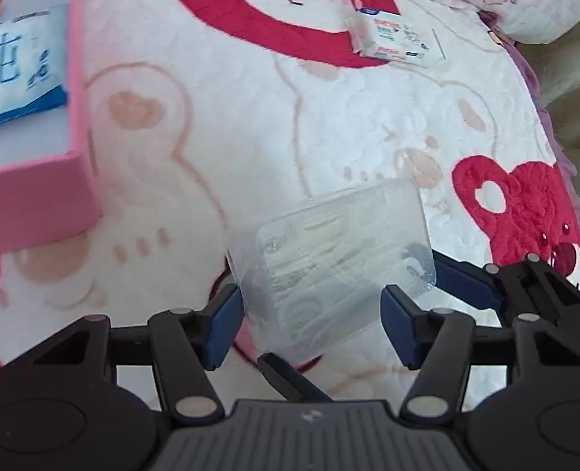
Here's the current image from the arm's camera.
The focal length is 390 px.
How far away does the small tissue pack at [390, 36] sit from the point where this was shot? Give it in cm. Round it.
=> 30 cm.
What distance is the spot at pixel [469, 70] from the camera at? Give it in cm. Round it.
=> 35 cm.
Tell me if the spot at pixel [374, 184] is farther away than the spot at pixel [220, 203].
=> Nope.
Do you think the spot at pixel [392, 111] or the spot at pixel [120, 92] is closer to the camera?
=> The spot at pixel [120, 92].
Looking at this photo, what's the depth of the spot at pixel [346, 174]? Give it in cm. Round it.
=> 27 cm.
How far from the camera would you say the spot at pixel [66, 18] is? Give it in cm. Round it.
=> 20 cm.
Quick check: how far is the small tissue pack at [390, 36] from the spot at pixel [346, 174]? Give it in cm. Round it.
=> 14 cm.
